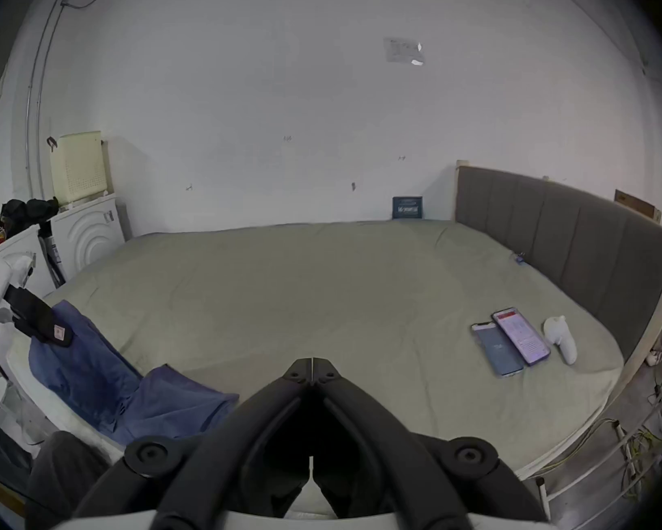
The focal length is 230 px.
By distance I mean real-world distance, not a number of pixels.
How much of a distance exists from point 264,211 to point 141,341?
3.205ft

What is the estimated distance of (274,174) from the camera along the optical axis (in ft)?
3.781

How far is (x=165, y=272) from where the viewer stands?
2.291ft

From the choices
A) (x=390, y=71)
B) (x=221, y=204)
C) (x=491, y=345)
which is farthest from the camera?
(x=221, y=204)

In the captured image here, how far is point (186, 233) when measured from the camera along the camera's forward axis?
1199mm

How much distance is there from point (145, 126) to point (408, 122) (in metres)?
1.598

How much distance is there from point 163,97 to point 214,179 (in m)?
0.676

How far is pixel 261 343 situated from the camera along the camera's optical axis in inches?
16.49

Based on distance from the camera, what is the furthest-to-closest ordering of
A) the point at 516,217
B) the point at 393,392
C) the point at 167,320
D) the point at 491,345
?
the point at 516,217, the point at 167,320, the point at 491,345, the point at 393,392

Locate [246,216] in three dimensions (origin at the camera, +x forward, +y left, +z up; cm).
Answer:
(124.5, 48.5, 27.8)

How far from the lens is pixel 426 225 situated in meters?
1.061

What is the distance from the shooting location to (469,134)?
105.0 centimetres

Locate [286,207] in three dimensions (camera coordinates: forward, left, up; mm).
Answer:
(1230, 244, 316)

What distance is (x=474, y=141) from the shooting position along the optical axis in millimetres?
1063

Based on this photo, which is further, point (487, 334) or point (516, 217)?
point (516, 217)

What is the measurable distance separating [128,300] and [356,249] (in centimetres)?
79.8

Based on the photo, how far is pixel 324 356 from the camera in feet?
1.290

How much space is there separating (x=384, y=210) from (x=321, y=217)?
14.05 inches

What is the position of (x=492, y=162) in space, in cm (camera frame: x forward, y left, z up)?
(110.8, -100.5, 61.7)

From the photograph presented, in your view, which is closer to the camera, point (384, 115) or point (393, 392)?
point (393, 392)

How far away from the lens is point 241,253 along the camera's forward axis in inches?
32.95

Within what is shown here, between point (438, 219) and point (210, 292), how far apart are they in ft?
4.058
